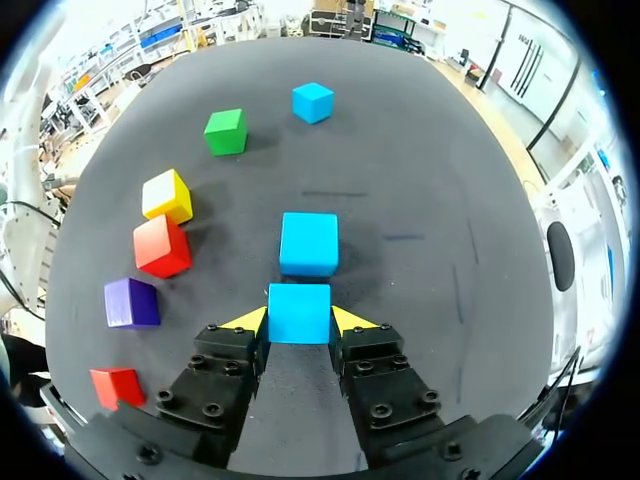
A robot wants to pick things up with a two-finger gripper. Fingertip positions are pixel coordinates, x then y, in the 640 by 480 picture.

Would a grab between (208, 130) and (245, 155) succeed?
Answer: Yes

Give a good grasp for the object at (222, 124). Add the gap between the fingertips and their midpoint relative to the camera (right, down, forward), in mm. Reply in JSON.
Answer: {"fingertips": [[204, 140], [257, 134]], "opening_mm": 52, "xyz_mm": [-71, -89, 173]}

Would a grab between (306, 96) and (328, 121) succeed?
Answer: Yes

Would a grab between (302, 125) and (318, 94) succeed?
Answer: Yes

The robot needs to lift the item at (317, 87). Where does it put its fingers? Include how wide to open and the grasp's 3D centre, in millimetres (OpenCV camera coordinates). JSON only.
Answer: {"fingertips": [[288, 122], [336, 99]], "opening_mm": 72, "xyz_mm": [8, -127, 192]}

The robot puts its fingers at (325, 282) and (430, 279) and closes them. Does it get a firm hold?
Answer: No

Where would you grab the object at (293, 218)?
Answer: [[266, 250], [350, 253]]

